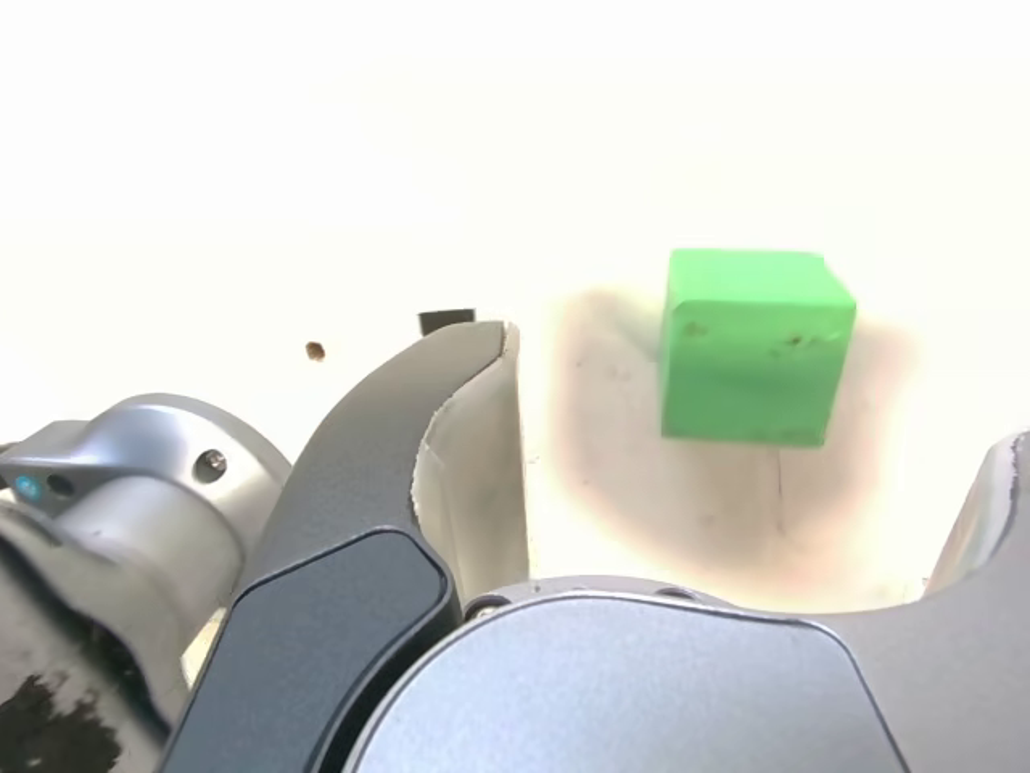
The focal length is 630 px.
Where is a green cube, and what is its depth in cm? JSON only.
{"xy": [757, 326], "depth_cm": 13.3}
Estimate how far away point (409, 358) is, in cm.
10.1
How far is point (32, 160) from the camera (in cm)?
19.3
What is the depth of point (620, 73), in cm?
14.6
